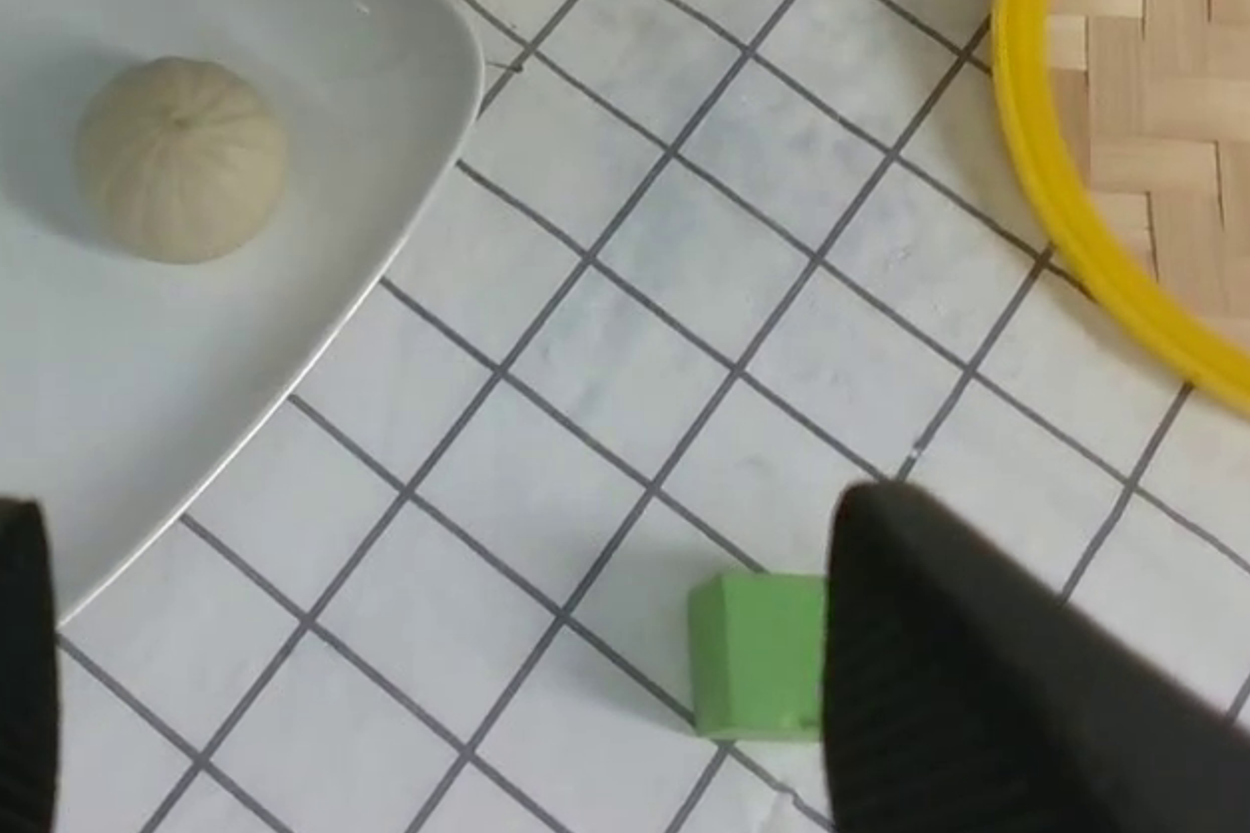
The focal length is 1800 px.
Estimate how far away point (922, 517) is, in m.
0.11
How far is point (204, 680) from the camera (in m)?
0.43
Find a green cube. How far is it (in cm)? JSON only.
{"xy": [754, 608], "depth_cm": 41.1}
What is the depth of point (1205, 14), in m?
0.49
